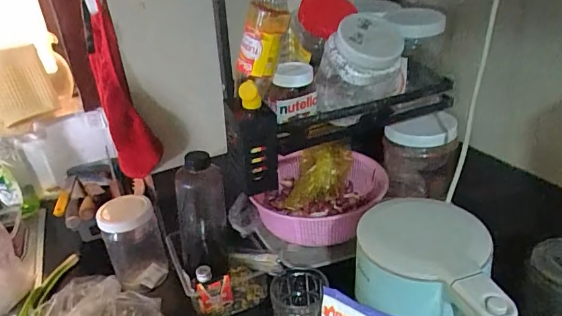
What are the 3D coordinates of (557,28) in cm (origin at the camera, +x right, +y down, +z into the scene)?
(34.2, -16.0, 54.9)

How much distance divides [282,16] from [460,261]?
0.342 metres

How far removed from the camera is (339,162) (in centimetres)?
77.8

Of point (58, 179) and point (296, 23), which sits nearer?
point (296, 23)

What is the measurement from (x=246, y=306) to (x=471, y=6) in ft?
1.874

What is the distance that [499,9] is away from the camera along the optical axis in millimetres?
519

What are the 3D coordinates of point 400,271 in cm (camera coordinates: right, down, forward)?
(11.1, 10.6, 41.4)

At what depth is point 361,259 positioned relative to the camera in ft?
1.486

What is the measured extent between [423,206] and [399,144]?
0.224 m

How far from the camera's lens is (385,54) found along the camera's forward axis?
55.2 centimetres

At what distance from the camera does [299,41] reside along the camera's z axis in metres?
0.655

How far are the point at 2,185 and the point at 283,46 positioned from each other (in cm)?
78.0

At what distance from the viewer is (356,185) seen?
786mm

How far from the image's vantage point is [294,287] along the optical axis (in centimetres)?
63.8

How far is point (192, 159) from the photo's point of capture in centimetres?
70.1

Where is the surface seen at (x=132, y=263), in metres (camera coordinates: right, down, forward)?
(-0.263, 0.186, 0.786)

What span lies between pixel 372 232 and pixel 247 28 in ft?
0.938

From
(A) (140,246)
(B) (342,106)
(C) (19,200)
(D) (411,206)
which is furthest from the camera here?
(C) (19,200)

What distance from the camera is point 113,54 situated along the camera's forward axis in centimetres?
65.7

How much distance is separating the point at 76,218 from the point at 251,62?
51.8cm

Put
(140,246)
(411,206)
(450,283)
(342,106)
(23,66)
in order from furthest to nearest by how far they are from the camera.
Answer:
(23,66)
(140,246)
(342,106)
(411,206)
(450,283)

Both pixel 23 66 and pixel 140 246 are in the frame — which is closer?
pixel 140 246

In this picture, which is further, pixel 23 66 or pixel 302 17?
pixel 23 66
